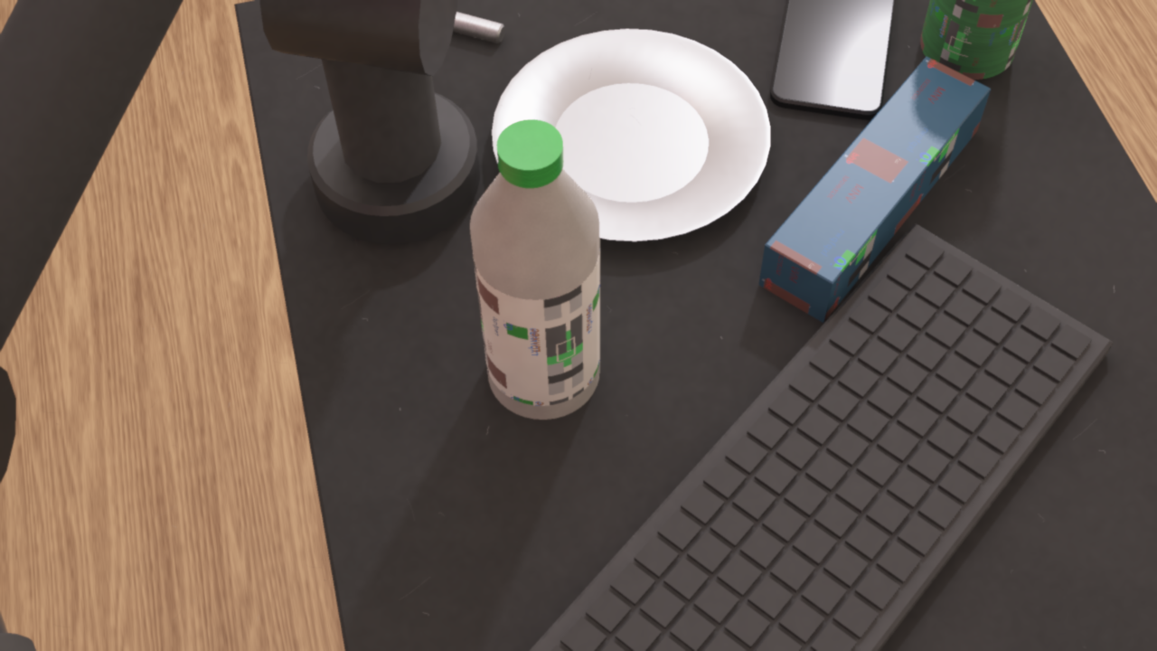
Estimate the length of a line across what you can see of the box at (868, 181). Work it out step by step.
Physical size: about 5.4 cm
Edge pixels: (839, 158), (909, 214)
Size in the image = sqrt((909 - 839)^2 + (214 - 158)^2) = 90 px
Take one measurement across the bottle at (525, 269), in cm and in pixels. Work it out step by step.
Physical size: about 6.0 cm
Edge pixels: (476, 271), (600, 267)
Size in the image = sqrt((600 - 476)^2 + (271 - 267)^2) = 124 px
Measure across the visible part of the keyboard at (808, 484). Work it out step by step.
Physical size: about 13.1 cm
Edge pixels: (737, 420), (925, 590)
Size in the image = sqrt((925 - 737)^2 + (590 - 420)^2) = 253 px
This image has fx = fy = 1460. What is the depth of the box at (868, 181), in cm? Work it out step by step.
Depth = focal length * physical size / size in the image = 1460 * 5.4 / 90 = 87.6 cm
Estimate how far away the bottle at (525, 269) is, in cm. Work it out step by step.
Depth = focal length * physical size / size in the image = 1460 * 6.0 / 124 = 70.6 cm
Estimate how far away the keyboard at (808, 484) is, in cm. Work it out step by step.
Depth = focal length * physical size / size in the image = 1460 * 13.1 / 253 = 75.6 cm
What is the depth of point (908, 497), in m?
0.75
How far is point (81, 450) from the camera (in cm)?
161.6
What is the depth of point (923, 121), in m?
0.86
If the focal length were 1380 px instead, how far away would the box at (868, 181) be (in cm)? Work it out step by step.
Depth = focal length * physical size / size in the image = 1380 * 5.4 / 90 = 82.8 cm
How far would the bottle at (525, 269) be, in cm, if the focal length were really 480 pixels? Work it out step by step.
Depth = focal length * physical size / size in the image = 480 * 6.0 / 124 = 23.2 cm
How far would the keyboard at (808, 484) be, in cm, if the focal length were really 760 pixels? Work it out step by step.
Depth = focal length * physical size / size in the image = 760 * 13.1 / 253 = 39.4 cm
